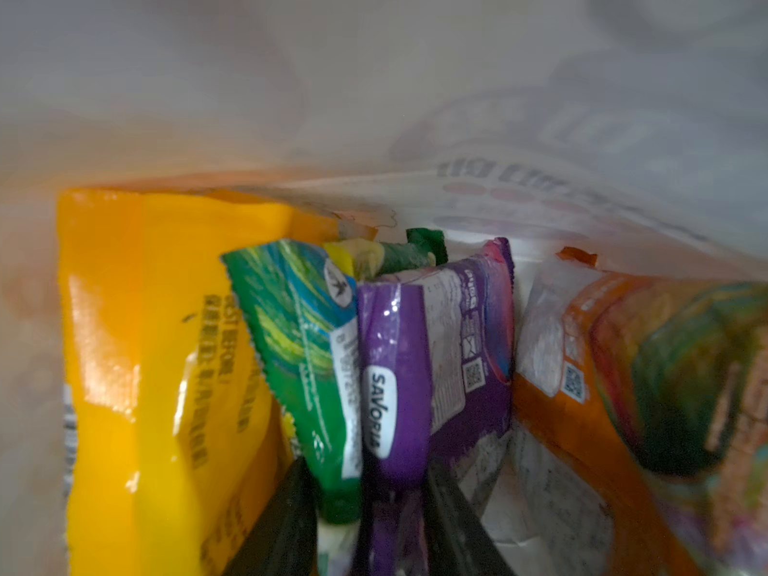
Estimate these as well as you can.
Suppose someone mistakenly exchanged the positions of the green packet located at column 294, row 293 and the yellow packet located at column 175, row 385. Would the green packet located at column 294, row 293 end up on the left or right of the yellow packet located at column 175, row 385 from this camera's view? left
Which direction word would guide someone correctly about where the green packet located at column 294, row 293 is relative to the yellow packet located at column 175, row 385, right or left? right
